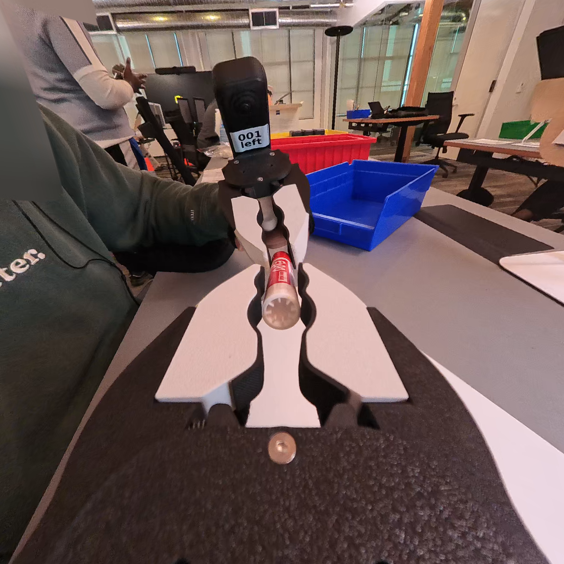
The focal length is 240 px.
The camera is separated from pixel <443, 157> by 440.9 cm.
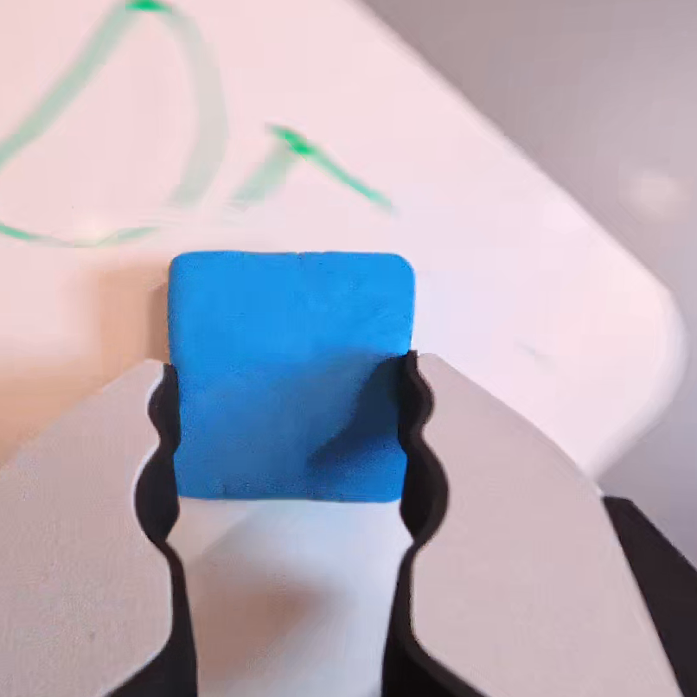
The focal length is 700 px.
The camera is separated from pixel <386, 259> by 13.8 cm.
